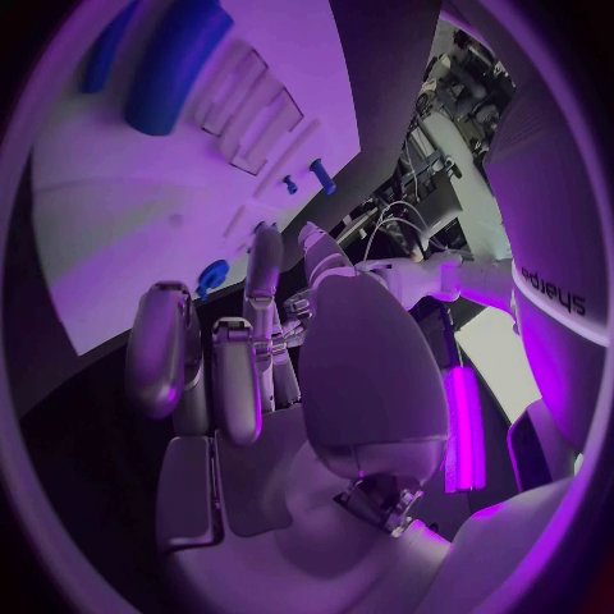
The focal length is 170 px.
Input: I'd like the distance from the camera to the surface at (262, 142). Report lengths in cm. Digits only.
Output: 12.3
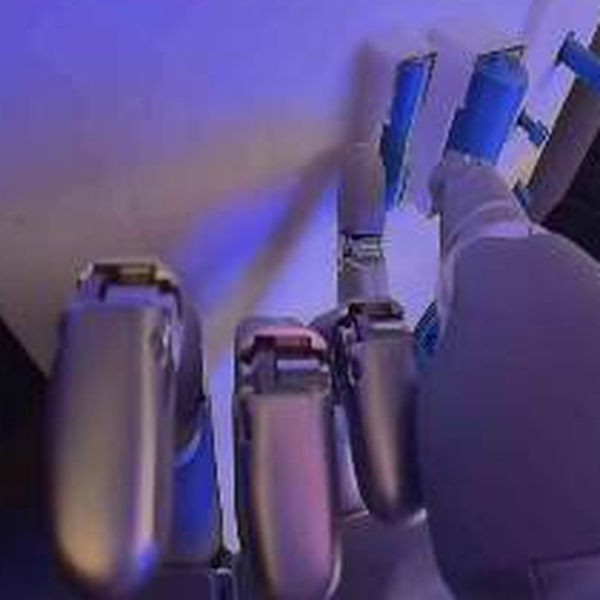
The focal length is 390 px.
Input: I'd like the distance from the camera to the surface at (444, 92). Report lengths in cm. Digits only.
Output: 11.4
